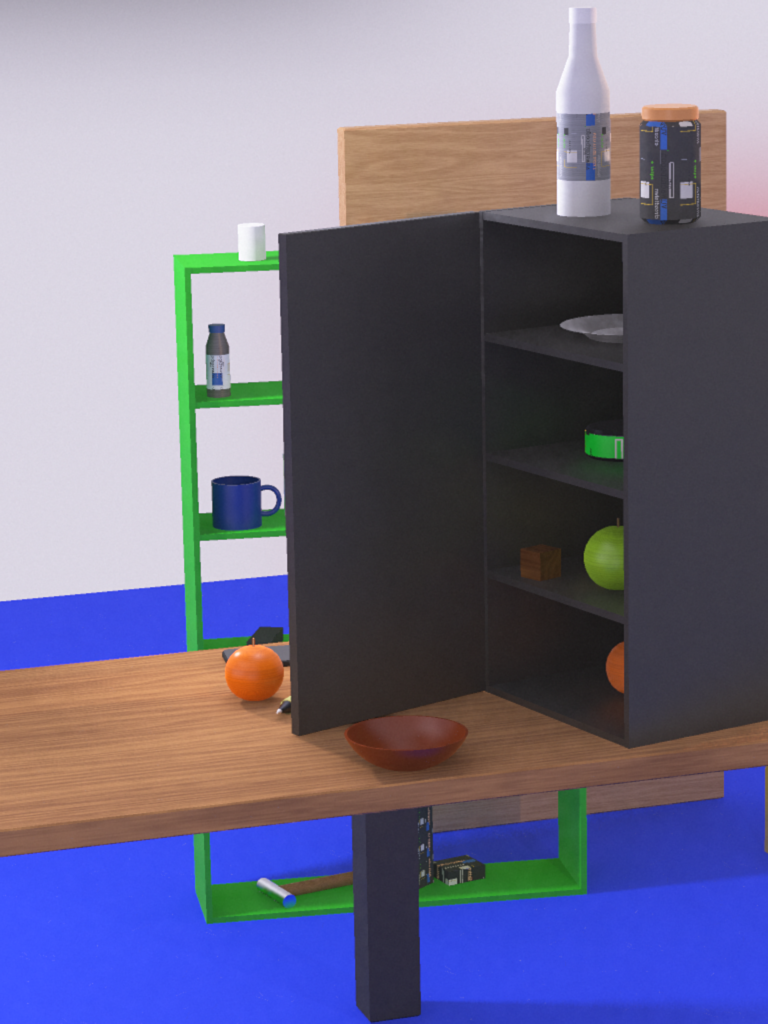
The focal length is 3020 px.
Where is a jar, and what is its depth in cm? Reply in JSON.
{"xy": [670, 164], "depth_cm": 329.1}
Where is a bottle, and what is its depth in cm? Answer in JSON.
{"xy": [583, 124], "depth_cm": 337.8}
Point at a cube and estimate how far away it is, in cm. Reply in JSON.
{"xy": [540, 562], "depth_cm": 349.1}
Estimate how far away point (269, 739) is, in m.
3.41
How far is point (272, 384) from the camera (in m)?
5.50
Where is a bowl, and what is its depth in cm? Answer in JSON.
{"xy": [406, 741], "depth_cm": 335.8}
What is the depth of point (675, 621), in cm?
335.4
